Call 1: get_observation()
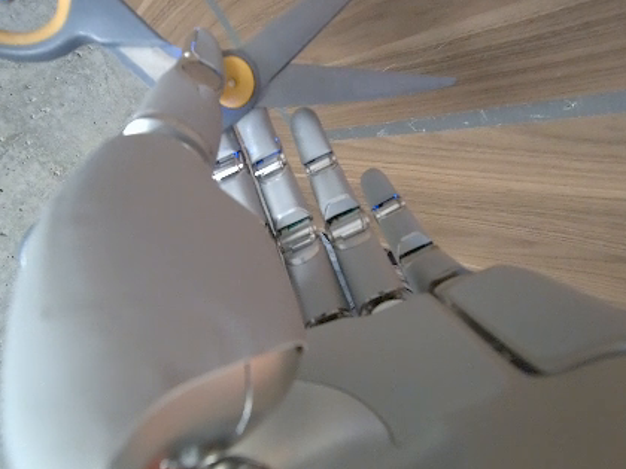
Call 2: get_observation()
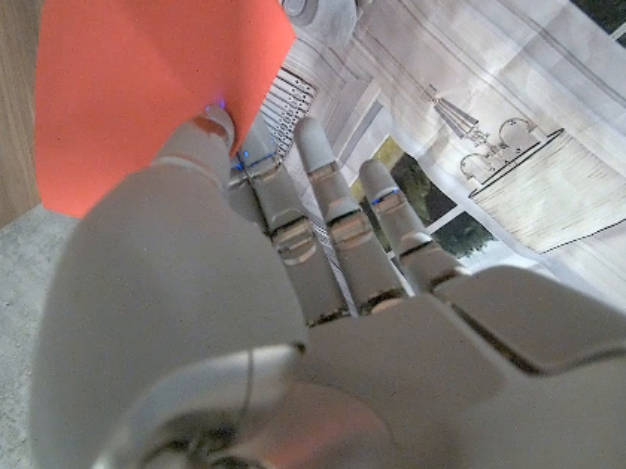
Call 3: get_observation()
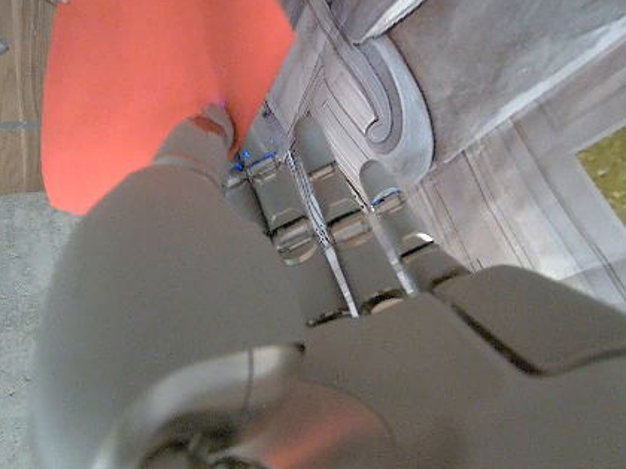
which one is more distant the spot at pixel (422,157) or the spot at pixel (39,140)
The spot at pixel (39,140)
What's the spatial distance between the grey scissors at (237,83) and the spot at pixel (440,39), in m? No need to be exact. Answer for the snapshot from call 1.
Approx. 0.24 m
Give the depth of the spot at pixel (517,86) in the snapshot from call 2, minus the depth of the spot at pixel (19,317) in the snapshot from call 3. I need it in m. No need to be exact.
-0.25 m
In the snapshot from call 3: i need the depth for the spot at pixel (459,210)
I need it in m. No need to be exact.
Approx. 0.40 m
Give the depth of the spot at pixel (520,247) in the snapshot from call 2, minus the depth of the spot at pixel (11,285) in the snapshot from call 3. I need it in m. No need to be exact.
-0.16 m
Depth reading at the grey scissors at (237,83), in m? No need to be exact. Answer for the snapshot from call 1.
Approx. 0.12 m
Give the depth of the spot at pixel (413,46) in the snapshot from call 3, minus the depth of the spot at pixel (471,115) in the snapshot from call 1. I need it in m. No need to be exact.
0.08 m
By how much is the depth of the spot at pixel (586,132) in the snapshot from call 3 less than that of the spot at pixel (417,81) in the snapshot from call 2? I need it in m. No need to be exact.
0.08 m
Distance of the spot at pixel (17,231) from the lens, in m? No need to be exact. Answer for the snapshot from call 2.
Approx. 0.67 m
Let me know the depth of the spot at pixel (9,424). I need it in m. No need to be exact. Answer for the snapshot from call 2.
Approx. 0.54 m
